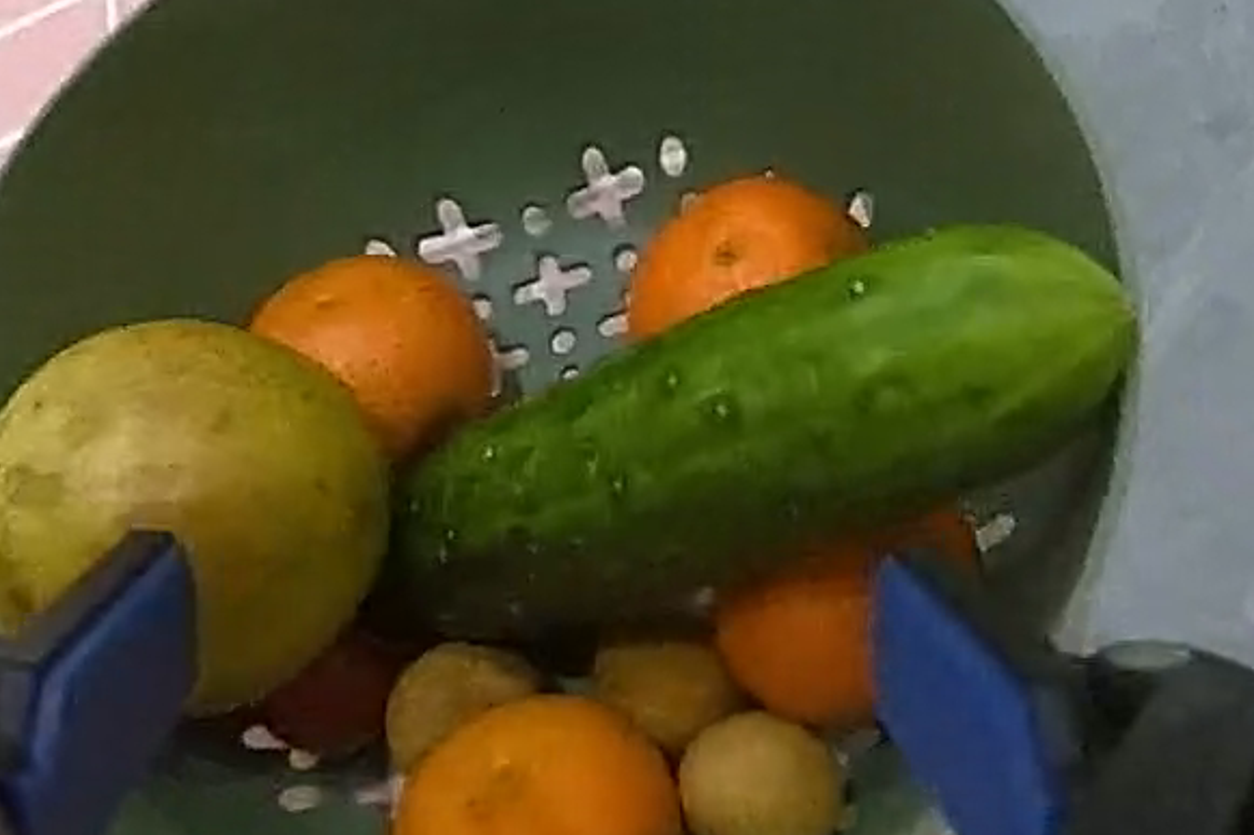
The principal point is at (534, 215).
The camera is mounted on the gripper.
With axes x right, y down, z forward, give the vector in centimetres that goes from the camera to the cucumber.
(4.1, 2.5, 19.4)
Assuming the axes x right, y down, z forward, what is the location of the green colander in centimetres relative to the camera?
(-1.1, -2.5, 31.0)
